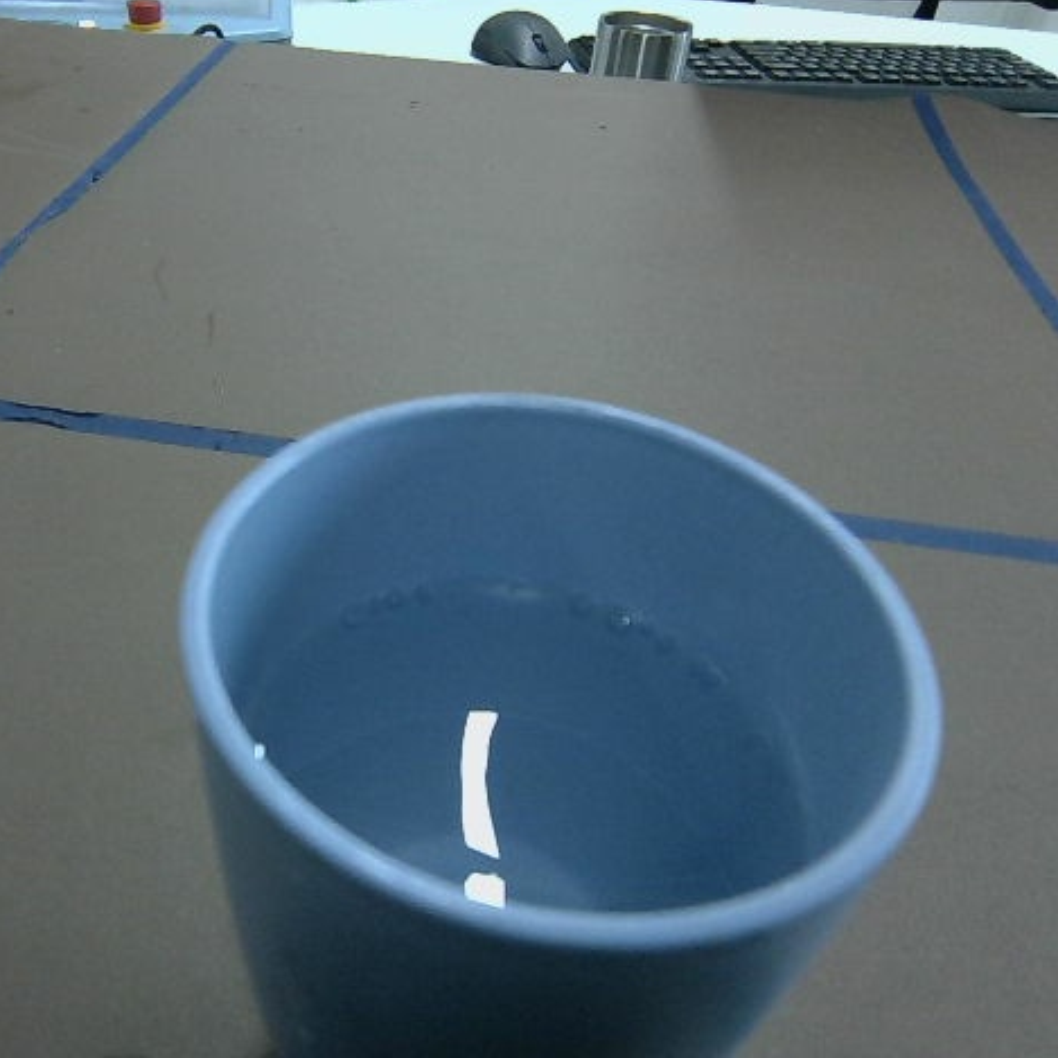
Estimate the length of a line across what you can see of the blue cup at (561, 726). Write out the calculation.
Actual size ≈ 7.6 cm
Endpoints: (201, 726), (939, 726)
Size in the image = 939 - 201 = 738 px
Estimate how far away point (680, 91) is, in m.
0.597
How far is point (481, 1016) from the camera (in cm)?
10.1
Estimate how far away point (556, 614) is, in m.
0.159
